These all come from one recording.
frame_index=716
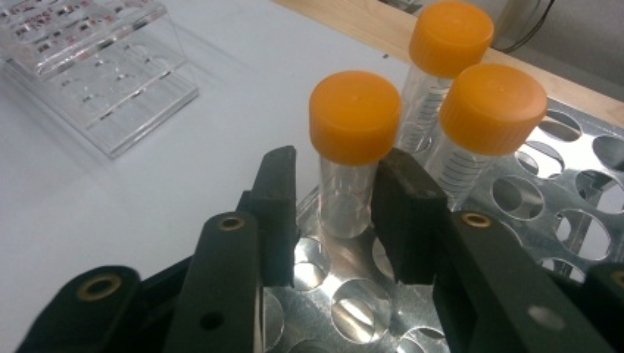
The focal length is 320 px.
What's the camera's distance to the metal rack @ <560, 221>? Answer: 0.116 meters
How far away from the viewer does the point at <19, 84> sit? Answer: 0.254 meters
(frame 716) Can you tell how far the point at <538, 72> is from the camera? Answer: 0.300 meters
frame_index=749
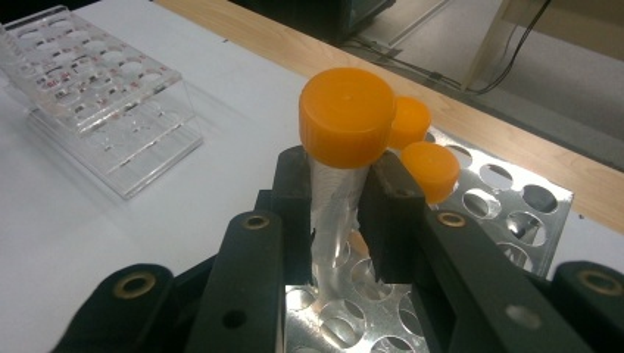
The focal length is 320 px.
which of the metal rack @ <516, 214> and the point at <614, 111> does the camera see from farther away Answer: The point at <614, 111>
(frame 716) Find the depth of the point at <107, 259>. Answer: 0.181 meters
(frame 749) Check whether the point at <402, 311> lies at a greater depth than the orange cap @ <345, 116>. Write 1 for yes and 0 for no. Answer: 1
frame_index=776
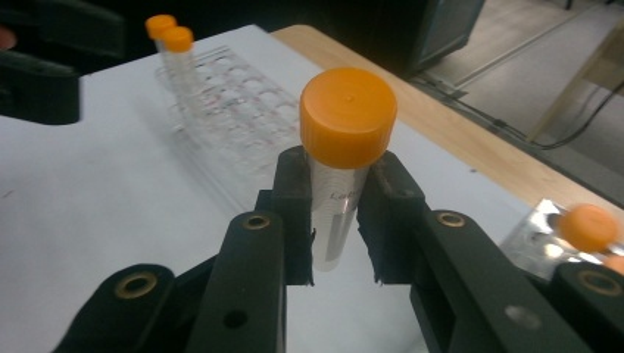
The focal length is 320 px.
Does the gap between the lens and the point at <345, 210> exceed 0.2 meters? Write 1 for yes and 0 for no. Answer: 0
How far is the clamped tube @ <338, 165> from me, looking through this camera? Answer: 0.073 meters
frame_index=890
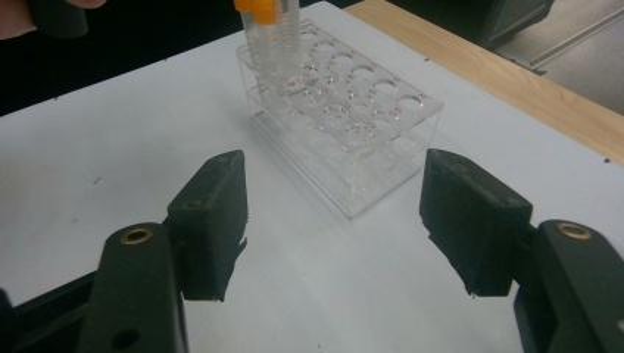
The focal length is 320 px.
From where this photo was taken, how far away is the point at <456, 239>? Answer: 0.086 meters
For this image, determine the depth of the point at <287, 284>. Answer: 0.217 meters
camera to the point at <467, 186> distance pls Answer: 0.081 meters
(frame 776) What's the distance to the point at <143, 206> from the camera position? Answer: 0.281 meters
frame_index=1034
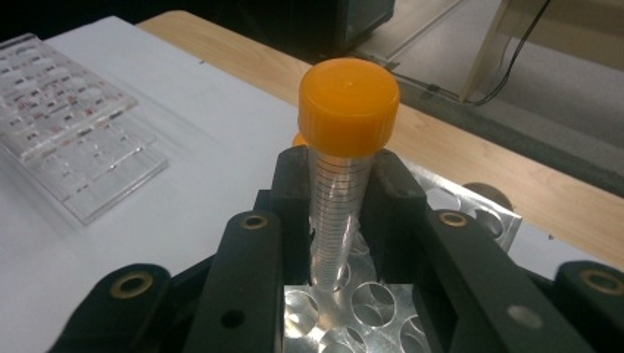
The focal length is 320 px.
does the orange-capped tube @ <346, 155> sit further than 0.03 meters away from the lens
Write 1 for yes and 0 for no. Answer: 1
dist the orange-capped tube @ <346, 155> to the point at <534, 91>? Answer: 1.868 meters
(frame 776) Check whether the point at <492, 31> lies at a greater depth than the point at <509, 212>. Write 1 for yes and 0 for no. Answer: 1
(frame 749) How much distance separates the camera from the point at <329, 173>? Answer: 0.079 meters
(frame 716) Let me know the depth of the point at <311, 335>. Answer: 0.095 meters
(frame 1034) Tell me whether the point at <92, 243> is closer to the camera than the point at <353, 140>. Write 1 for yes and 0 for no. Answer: 0
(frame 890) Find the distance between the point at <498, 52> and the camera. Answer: 1.600 meters
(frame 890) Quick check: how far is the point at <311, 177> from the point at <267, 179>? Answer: 0.038 meters
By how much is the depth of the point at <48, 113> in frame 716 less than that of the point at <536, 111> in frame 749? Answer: 1.162 meters
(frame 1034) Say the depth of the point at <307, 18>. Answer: 1.425 meters
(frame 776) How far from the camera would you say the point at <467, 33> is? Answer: 1.773 meters
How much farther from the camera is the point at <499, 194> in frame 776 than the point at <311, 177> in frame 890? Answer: 0.044 meters
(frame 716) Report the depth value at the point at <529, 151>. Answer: 0.132 meters
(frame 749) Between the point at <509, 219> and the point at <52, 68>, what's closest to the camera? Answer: The point at <509, 219>
